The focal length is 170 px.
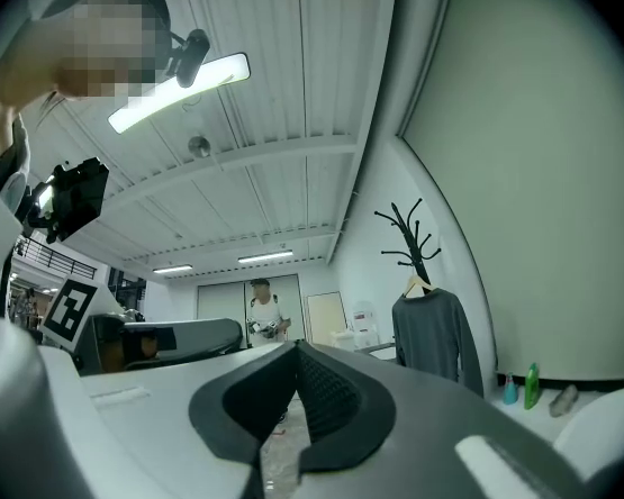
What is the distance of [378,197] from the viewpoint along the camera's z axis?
183.5cm

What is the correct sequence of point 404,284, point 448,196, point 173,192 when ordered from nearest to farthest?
point 448,196 < point 404,284 < point 173,192

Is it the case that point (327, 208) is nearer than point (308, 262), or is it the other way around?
point (327, 208)

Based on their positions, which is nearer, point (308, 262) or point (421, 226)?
point (421, 226)

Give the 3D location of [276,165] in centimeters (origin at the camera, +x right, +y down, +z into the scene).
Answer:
(-44.2, -105.6, 200.2)

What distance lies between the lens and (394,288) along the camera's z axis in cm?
177.7

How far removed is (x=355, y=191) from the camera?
2418mm

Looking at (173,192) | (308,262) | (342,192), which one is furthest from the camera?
(308,262)

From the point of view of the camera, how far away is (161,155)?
1395mm

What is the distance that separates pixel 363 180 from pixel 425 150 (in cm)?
97.5

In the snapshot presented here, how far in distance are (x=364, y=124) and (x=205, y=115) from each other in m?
1.52

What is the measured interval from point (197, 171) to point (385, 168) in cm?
196.5

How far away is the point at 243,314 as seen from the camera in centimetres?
463.1

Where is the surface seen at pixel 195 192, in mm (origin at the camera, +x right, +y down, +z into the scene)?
(-1630, -822, 2051)

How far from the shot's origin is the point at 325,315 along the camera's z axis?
4.25m

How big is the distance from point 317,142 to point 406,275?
5.389 feet

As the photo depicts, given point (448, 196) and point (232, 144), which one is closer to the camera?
point (448, 196)

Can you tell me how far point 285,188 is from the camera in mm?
2394

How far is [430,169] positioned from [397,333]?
130.1 cm

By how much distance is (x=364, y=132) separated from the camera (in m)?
1.51

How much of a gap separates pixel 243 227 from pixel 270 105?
7.219 feet

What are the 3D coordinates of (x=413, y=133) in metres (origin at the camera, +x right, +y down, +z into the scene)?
(0.912, -1.057, 1.259)

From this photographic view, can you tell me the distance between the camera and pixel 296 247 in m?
4.27
